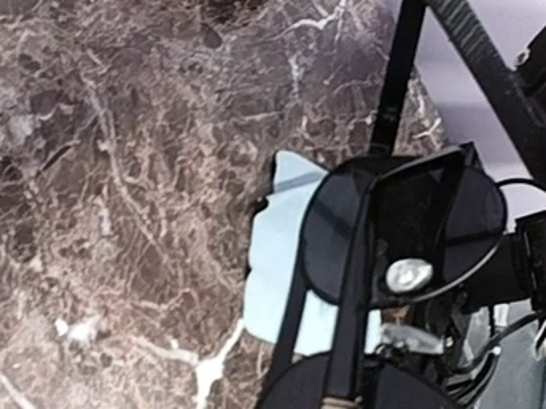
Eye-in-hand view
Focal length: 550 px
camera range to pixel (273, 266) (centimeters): 28.9
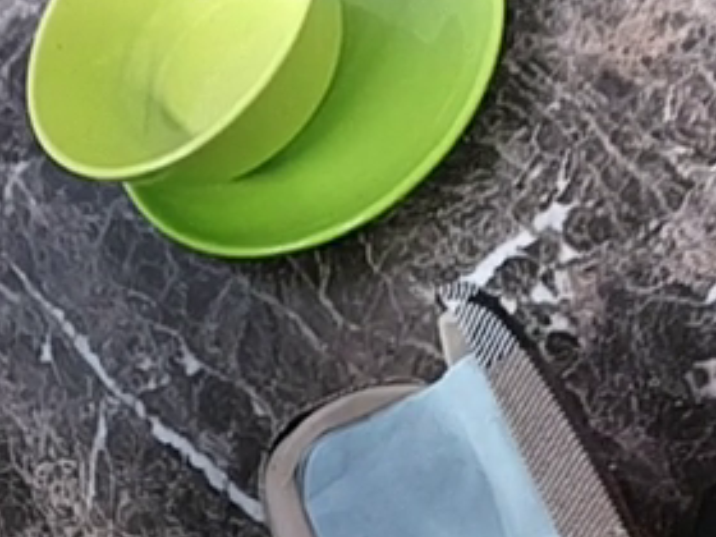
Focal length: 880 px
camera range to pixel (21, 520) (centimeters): 30.5
